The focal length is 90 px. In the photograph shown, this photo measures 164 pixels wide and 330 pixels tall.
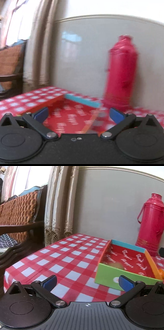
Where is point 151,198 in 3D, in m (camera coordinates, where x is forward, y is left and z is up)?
(0.352, -0.367, 0.275)

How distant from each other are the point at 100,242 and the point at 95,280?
0.354m

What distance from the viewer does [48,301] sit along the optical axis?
0.062 meters

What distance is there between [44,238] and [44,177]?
2.613 ft

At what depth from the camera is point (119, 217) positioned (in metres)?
0.571

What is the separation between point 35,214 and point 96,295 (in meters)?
0.729

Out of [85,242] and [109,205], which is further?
[109,205]

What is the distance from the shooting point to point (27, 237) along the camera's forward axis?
0.660 metres

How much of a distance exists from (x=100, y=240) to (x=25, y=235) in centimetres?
58.6

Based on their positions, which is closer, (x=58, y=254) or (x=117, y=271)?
(x=117, y=271)

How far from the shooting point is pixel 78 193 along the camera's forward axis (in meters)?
0.633

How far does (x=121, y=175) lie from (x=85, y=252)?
587mm

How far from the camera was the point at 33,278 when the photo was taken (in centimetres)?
20.7

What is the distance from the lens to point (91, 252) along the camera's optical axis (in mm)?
384

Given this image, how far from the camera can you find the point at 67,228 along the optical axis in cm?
66.1

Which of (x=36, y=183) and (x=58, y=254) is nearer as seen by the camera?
(x=58, y=254)

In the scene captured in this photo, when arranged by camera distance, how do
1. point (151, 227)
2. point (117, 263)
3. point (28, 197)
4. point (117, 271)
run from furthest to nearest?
point (28, 197)
point (151, 227)
point (117, 263)
point (117, 271)

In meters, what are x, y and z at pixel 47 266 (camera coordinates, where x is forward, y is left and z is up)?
(0.263, 0.104, -0.053)

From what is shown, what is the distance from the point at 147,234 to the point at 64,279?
44.8 cm

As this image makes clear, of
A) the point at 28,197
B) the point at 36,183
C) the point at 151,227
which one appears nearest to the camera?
the point at 151,227

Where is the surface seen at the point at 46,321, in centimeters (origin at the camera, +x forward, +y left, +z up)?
(3.9, 2.2, -4.2)

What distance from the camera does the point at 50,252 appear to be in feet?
1.141

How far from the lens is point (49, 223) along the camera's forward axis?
2.001 ft
